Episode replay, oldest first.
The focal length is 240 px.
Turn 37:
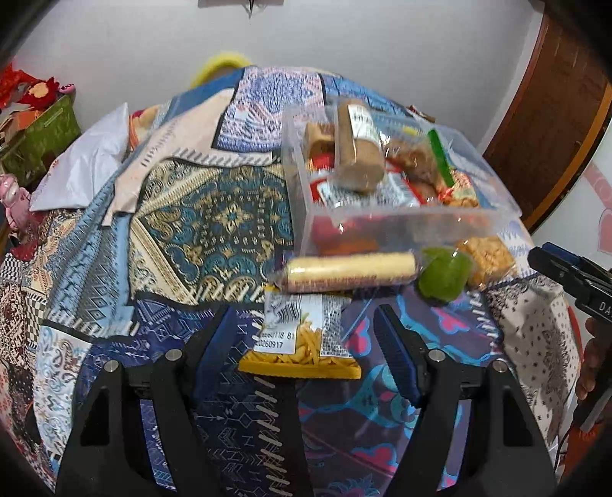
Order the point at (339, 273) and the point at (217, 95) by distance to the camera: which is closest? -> point at (339, 273)
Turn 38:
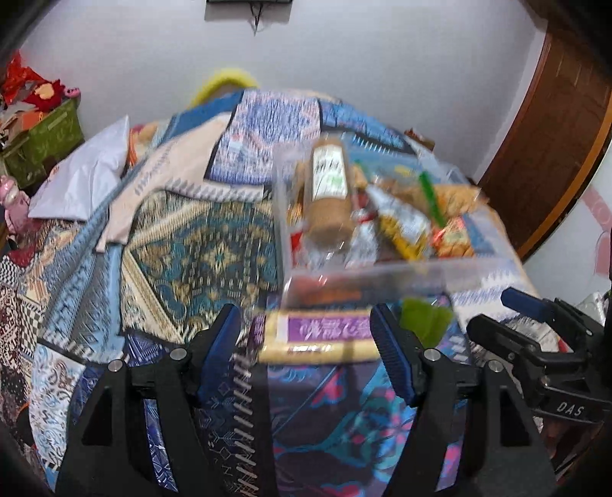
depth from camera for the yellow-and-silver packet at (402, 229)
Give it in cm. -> 15.8
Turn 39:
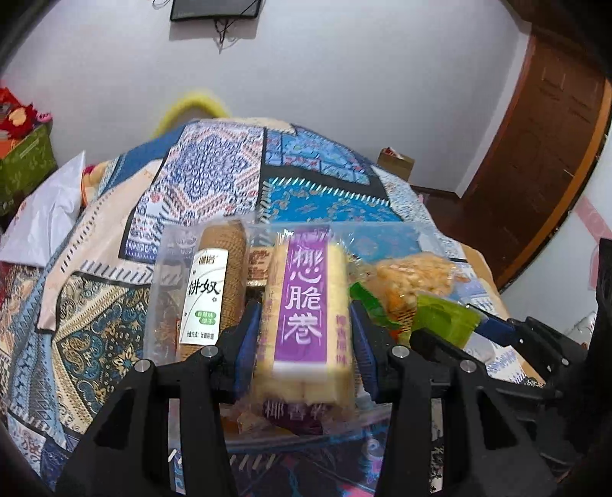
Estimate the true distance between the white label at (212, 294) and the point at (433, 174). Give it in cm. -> 193.9
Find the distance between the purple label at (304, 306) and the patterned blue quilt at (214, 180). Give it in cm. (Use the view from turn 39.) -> 27.2
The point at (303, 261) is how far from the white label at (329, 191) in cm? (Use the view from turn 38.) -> 5.5
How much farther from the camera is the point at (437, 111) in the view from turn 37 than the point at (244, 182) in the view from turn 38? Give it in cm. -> 99.5
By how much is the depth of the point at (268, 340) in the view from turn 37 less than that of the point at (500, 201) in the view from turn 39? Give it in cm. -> 126.7
